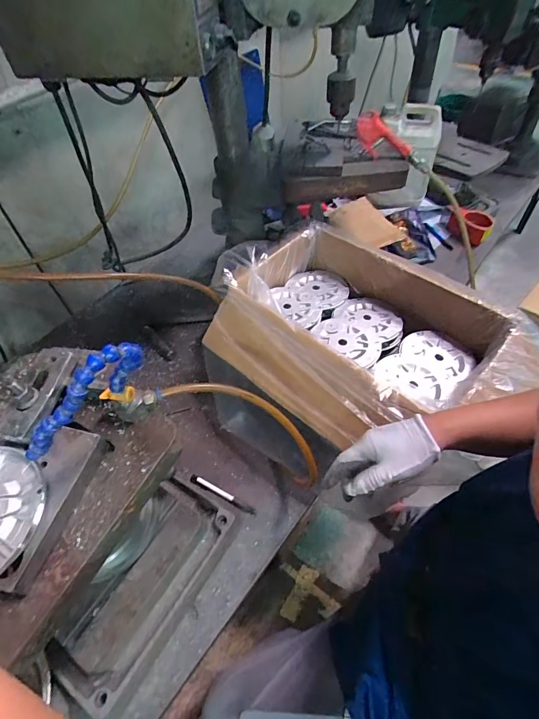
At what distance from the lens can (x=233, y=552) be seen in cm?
63.5

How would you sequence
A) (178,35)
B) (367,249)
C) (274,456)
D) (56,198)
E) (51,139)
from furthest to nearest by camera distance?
(56,198), (51,139), (367,249), (274,456), (178,35)

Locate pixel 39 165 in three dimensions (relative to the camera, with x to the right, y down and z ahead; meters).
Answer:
(-0.575, -0.485, 0.955)

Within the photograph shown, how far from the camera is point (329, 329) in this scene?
738 mm

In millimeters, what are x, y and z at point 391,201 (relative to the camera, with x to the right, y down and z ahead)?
(358, -466, 1124)

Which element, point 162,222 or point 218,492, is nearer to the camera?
point 218,492

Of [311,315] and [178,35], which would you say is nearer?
[178,35]

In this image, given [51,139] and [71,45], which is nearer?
[71,45]

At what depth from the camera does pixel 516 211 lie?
4.927 feet

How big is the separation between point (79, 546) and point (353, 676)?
0.382m

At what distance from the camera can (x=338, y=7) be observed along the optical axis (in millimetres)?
562

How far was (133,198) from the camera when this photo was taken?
120.6cm

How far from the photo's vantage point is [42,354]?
45.9 centimetres

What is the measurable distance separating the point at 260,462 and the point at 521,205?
4.924ft

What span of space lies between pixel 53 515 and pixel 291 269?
2.118 ft

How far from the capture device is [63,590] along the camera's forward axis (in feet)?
1.162

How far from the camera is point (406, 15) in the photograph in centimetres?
115.7

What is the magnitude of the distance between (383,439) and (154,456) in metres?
0.266

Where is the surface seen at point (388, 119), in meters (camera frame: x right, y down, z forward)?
(0.318, -0.642, 1.020)

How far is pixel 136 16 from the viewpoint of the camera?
0.498 metres

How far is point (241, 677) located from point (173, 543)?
0.669 ft

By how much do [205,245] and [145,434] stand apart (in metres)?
1.024

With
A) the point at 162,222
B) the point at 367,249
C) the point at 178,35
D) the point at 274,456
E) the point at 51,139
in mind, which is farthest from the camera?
the point at 162,222
